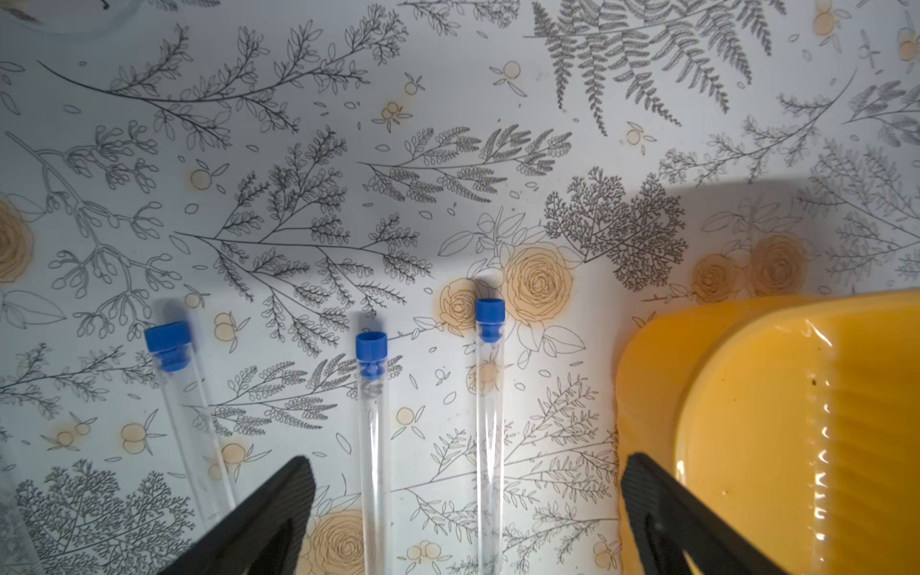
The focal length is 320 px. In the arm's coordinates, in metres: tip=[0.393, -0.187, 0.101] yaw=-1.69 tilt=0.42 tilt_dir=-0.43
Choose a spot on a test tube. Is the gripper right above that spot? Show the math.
Test tube: pixel (490, 308)
Spot straight below the gripper: (444, 373)
Offset right in the image ≈ 0.022 m
Offset up in the image ≈ 0.035 m
Image right, in the arm's axes = (cos(yaw), sin(yaw)) = (cos(-1.69), sin(-1.69)) = (-0.119, -0.993)
Image up, in the arm's axes = (-sin(yaw), cos(yaw)) = (0.993, -0.119)
Move = offset right · image right + offset up · image up = 0.022 · (-0.119, -0.993) + 0.035 · (0.993, -0.119) = (0.032, -0.026) m
Goal = tip + move = (0.393, -0.187) + (0.032, -0.026) = (0.425, -0.213) m
Length of the move = √(0.032² + (-0.026)²) = 0.041 m
Lined up (within 0.02 m)? 0.041 ≥ 0.02, so no
